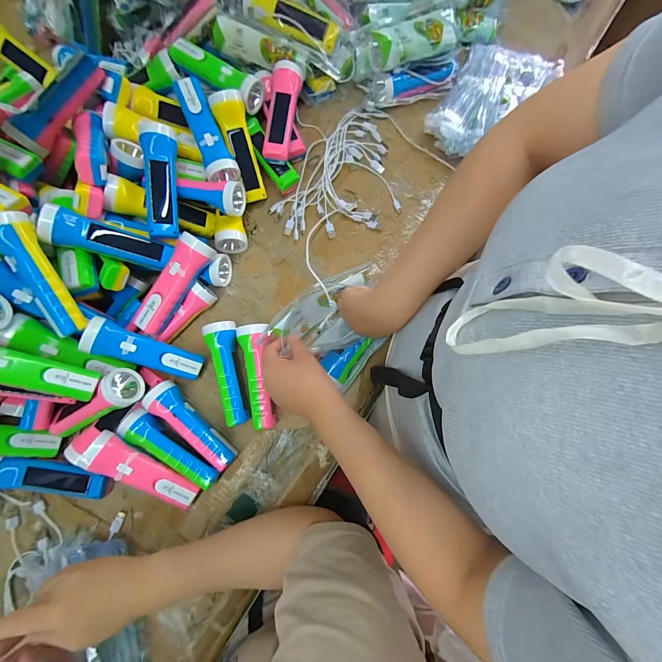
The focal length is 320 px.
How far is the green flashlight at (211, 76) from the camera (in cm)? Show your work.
Edges: (171, 44), (263, 102)
Real size ~ 18.5 cm
Size in pixels = sqrt((263 - 171)**2 + (102 - 44)**2) = 109 px
Depth = focal length * real size / size in pixels = 320 * 18.5 / 109 = 54.3 cm
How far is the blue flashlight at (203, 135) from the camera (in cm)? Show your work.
Edges: (187, 77), (225, 180)
Real size ~ 17.8 cm
Size in pixels = sqrt((225 - 187)**2 + (180 - 77)**2) = 110 px
Depth = focal length * real size / size in pixels = 320 * 17.8 / 110 = 51.8 cm
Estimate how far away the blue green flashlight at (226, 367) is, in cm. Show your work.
Edges: (217, 321), (233, 426)
Real size ~ 16.7 cm
Size in pixels = sqrt((233 - 217)**2 + (426 - 321)**2) = 106 px
Depth = focal length * real size / size in pixels = 320 * 16.7 / 106 = 50.4 cm
